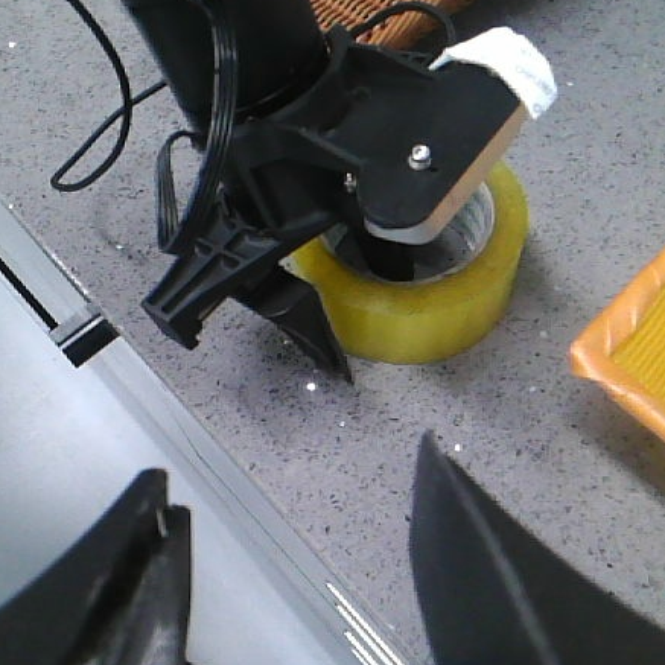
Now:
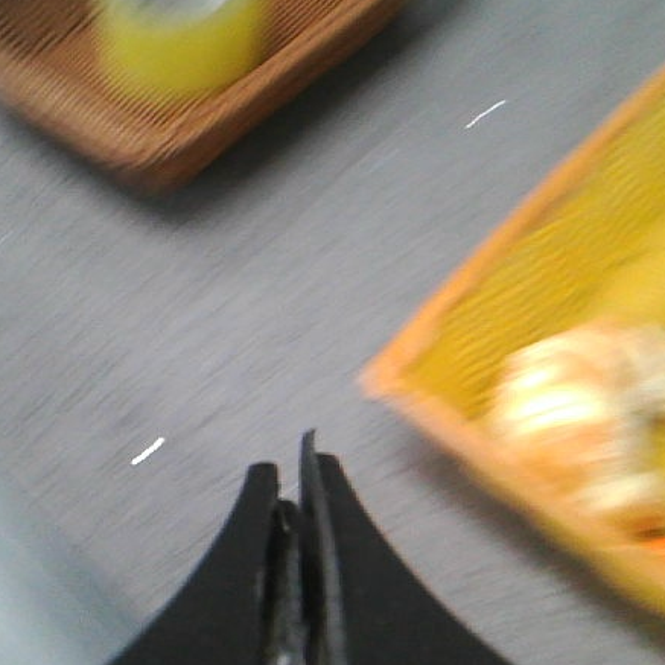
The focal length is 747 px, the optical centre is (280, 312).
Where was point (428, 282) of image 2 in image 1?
[636, 223]
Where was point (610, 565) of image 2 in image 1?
out of view
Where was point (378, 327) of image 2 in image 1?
[570, 273]
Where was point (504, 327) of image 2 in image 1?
out of view
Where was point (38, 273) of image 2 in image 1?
hidden
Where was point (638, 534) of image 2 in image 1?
out of view
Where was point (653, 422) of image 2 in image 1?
out of view
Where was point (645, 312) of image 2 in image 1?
out of view
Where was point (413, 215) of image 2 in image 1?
[624, 139]
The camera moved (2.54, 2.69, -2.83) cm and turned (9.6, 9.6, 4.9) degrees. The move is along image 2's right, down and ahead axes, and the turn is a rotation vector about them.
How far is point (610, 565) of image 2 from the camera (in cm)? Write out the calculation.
In image 1: out of view, so can't triangulate
Depth by eye ≈ 27.0 cm
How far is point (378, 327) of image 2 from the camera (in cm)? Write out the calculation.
In image 1: (570, 273)
Lens distortion: small
Corrected for the turn = (570, 273) rotated by (-9.6, -9.6, -4.9) degrees = (435, 379)
Parallax in x = 435 - 378 = 57 px
Pixels from centre = 435 - 280 = 155 px
Depth = (focal length * move right - pixels from centre * move ahead) / parallax = (747 * 2.54 - 155 * (-2.83)) / 57 = (1897.38 - (-438.65)) / 57 = 2336.03 / 57 = 41.0 cm
